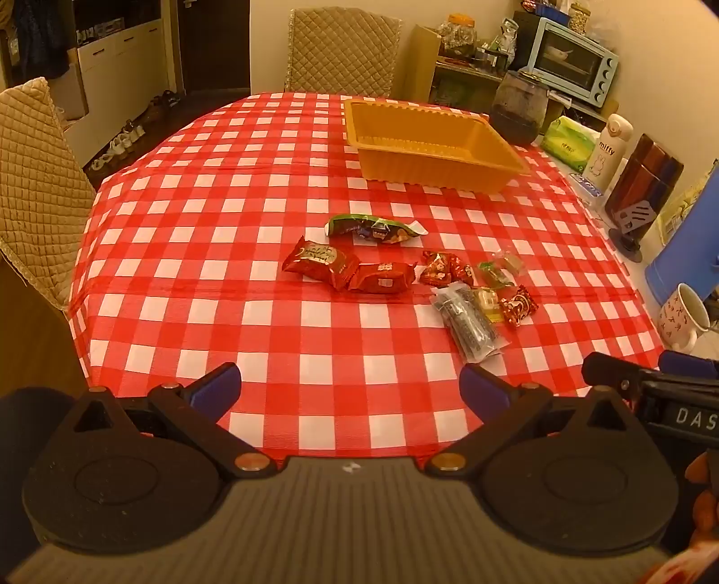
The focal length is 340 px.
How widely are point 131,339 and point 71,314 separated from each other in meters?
0.180

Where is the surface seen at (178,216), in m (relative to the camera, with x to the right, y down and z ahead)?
(-0.224, -0.087, 0.391)

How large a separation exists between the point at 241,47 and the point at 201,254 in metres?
3.049

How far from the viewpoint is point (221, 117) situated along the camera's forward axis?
593 millimetres

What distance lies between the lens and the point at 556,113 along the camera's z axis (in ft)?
3.573

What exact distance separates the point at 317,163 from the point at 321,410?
370 mm

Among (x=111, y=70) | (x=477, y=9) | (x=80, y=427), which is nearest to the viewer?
(x=80, y=427)

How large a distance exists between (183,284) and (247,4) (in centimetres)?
308.4

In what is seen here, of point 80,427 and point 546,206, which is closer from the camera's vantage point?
point 80,427

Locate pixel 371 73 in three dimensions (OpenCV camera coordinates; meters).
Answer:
(0.084, -0.843, 1.151)

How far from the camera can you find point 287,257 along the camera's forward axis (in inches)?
13.07

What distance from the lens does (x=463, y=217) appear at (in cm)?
44.3

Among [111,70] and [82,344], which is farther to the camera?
[111,70]

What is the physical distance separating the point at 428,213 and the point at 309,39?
1060 mm

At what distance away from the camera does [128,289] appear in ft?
1.013

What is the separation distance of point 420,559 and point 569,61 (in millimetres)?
1658

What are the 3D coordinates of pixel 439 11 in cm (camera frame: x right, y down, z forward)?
(39.7, -121.6, 108.9)

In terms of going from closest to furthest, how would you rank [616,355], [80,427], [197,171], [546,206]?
[80,427] → [616,355] → [197,171] → [546,206]

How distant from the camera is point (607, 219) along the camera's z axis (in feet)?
1.710

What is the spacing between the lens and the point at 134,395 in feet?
0.785

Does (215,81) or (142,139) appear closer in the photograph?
(142,139)

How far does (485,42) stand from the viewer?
116.9cm

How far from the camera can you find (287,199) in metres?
0.426
